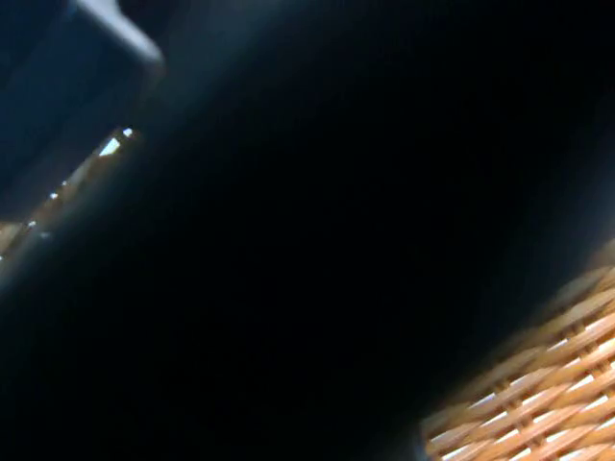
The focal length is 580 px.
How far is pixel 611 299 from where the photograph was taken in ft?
0.833

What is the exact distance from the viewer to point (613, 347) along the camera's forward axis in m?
0.252
